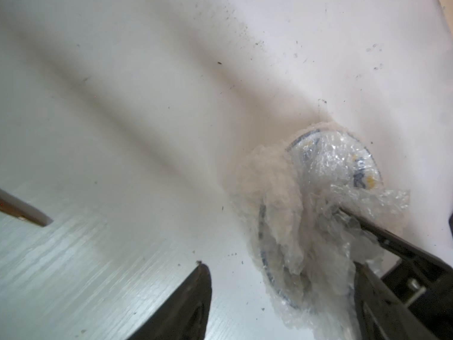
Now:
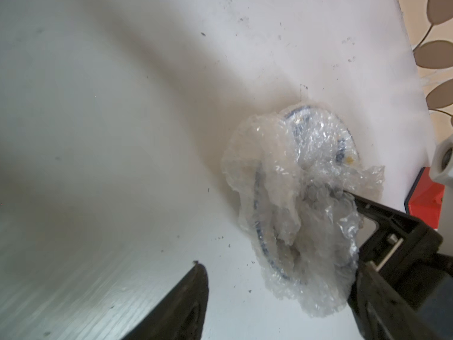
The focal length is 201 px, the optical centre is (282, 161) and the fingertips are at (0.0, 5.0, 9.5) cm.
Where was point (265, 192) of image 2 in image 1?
[267, 224]
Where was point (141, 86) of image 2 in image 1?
[162, 115]
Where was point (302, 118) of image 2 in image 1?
[310, 143]
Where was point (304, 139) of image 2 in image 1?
[314, 163]
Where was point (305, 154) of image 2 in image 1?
[317, 178]
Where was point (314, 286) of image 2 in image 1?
[325, 322]
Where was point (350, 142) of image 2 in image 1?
[370, 161]
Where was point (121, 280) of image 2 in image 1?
[143, 290]
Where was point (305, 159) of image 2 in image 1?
[317, 183]
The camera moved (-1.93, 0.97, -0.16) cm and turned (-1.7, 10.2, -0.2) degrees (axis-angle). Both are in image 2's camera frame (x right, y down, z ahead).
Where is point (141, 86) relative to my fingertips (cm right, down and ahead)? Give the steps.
Same point in image 1: (162, 115)
Lens distortion: small
Without the rotation = (162, 115) rotated by (1.7, -10.2, 0.2) degrees = (106, 101)
Shift in x = 106 - 141 = -35 px
Pixels from centre = 106 - 282 = -176 px
Depth = (focal length · move right - pixels from centre · move ahead) / shift = (201 · (-1.93) - (-176) · (-0.16)) / (-35) = (-387.93 - 28.16) / (-35) = -416.09 / (-35) = 11.9 cm
Right of the camera ≈ -8.4 cm
Down from the camera ≈ -4.2 cm
Offset = (right, down, depth) - fingertips = (-8.4, -4.2, 11.9) - (0.0, 5.0, 9.5) = (-8.4, -9.2, 2.4) cm
Is that point where the fingertips would close? no
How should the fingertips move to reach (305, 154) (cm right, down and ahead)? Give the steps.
Same point in image 1: (317, 178)
Lens distortion: small
Without the rotation = (317, 178) rotated by (1.7, -10.2, 0.2) degrees = (281, 172)
Shift in x = 281 - 305 = -24 px
Pixels from centre = 281 - 282 = -1 px
Depth = (focal length · move right - pixels from centre · move ahead) / shift = (201 · (-1.93) - (-1) · (-0.16)) / (-24) = (-387.93 - 0.16) / (-24) = -388.09 / (-24) = 16.2 cm
Right of the camera = (x - centre x) · depth / focal length = (305 - 282) · 16.2 / 201 = 1.9 cm
Down from the camera = (y - centre y) · depth / focal length = (154 - 161) · 16.2 / 201 = -0.6 cm
Offset = (right, down, depth) - fingertips = (1.9, -0.6, 16.2) - (0.0, 5.0, 9.5) = (1.9, -5.6, 6.7) cm
Is that point where the fingertips would close? no
